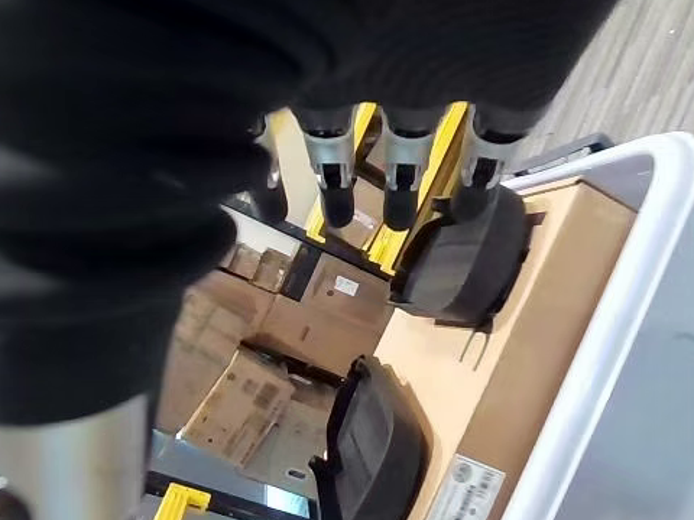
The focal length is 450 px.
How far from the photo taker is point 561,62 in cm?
11.4

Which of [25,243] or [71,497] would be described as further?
[71,497]

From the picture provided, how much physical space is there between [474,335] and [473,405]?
2.72 inches

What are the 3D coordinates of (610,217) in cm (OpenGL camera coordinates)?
(20.9, 3.3, -36.2)

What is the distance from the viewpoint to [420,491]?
388mm

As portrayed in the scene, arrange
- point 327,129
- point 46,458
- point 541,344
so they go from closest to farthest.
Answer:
point 46,458, point 327,129, point 541,344

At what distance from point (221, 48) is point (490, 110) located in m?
0.076

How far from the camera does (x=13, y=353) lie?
7.3cm

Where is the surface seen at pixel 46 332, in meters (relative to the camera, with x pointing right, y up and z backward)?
(-0.049, -0.012, -0.072)

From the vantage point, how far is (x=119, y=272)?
7.3cm

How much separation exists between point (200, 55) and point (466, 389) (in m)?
0.374

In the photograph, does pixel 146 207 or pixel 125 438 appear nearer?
pixel 146 207

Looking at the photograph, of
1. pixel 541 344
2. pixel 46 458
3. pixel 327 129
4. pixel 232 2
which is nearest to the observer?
pixel 232 2

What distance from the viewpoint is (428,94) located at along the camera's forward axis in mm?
100

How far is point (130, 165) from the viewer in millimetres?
65

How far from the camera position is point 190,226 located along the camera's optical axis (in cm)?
7.9

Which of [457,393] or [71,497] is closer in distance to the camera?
[71,497]

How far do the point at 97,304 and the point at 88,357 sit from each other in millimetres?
12

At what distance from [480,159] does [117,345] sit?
0.467 feet

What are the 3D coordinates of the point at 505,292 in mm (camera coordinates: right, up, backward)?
(132, -27, -378)

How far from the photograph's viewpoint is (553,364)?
37.4 cm

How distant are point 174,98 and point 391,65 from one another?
0.045 meters

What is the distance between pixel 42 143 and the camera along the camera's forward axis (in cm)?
6.0
